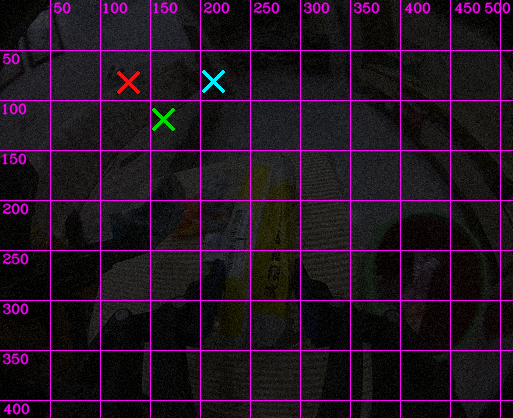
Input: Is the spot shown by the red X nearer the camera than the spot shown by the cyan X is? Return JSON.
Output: {"result": true}
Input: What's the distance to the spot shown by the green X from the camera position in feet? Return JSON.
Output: {"result_ft": 3.9}
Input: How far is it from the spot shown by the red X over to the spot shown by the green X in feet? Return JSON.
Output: {"result_ft": 2.4}
